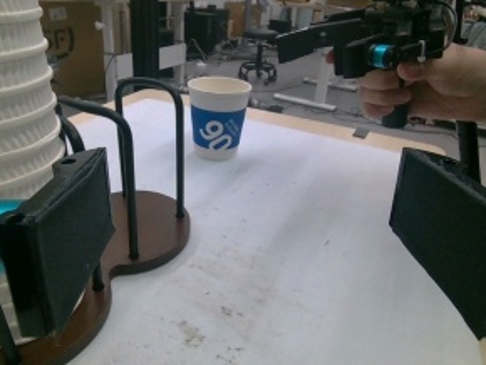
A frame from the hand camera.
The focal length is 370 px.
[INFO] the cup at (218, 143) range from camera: 45.2 centimeters
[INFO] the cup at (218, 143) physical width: 6.4 centimeters
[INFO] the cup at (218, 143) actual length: 11.0 centimeters
